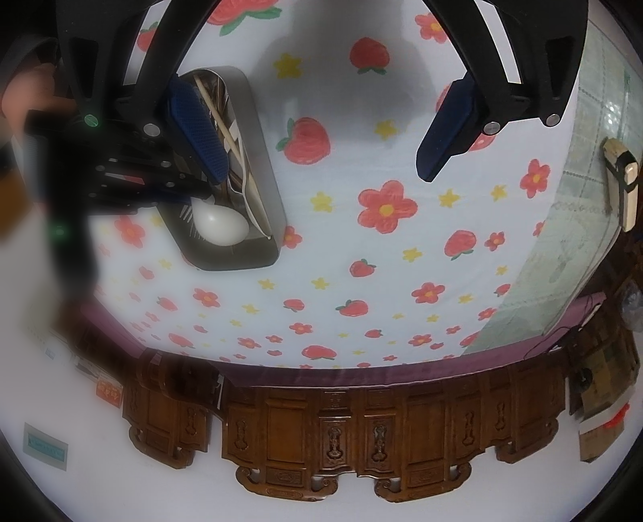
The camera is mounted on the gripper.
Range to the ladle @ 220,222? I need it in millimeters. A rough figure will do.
221
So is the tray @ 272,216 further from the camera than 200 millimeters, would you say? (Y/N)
Y
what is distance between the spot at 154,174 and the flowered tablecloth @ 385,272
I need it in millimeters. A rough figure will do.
302
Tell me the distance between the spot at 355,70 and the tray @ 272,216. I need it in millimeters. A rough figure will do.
159
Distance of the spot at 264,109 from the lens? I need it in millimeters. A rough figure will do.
202
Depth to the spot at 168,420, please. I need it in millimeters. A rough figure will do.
984
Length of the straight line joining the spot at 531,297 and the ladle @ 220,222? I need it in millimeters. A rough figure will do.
593
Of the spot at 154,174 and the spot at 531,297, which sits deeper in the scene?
spot at 531,297
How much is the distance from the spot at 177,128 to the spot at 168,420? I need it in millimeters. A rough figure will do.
1644
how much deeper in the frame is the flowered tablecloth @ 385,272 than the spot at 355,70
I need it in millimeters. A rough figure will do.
166
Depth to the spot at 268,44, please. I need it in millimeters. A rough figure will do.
159
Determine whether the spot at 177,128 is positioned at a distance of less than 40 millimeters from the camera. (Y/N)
N
